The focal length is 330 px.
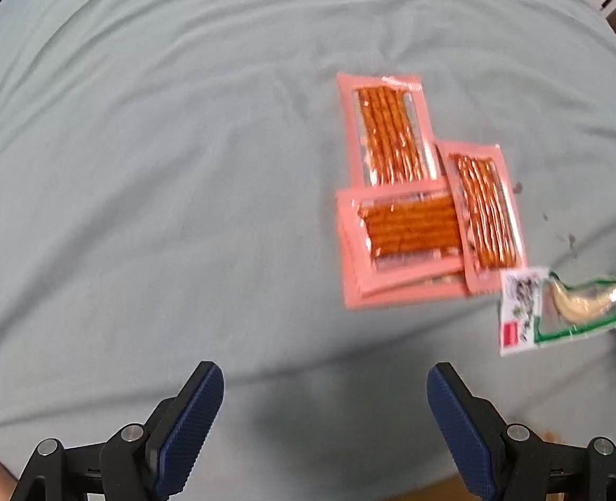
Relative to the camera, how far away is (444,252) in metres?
0.199

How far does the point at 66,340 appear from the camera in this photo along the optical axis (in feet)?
0.617

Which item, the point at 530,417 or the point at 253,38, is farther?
the point at 253,38

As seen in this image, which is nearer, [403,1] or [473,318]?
[473,318]

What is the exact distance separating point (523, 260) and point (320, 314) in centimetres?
15.3

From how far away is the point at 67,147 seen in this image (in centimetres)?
21.2

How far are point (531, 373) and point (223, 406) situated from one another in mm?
221

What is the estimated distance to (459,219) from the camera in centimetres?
20.2

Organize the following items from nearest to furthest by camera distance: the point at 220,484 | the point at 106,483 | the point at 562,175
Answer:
the point at 106,483
the point at 220,484
the point at 562,175

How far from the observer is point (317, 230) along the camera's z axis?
0.203 metres

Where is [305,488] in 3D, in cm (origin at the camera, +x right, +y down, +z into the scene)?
(-0.4, 15.7, 17.5)

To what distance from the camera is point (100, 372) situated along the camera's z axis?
0.185 meters

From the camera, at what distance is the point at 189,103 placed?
218 mm

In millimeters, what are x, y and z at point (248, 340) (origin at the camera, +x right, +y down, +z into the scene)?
(-36, 54, 191)

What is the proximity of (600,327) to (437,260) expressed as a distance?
0.180 meters

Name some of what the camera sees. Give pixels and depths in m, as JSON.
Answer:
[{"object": "pack", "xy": [568, 306], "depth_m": 0.197}]

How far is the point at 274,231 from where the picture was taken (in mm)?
203

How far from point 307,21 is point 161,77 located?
13.0 centimetres
